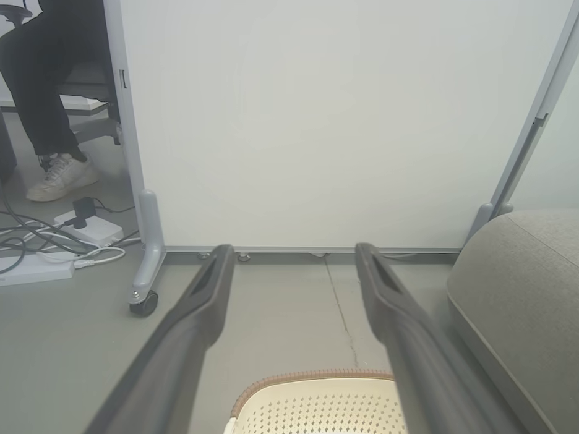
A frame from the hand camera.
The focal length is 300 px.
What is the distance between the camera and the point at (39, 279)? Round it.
0.73 metres.
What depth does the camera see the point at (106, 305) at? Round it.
0.68 metres.
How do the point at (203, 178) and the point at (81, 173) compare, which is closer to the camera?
The point at (203, 178).
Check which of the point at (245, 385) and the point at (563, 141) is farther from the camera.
The point at (563, 141).
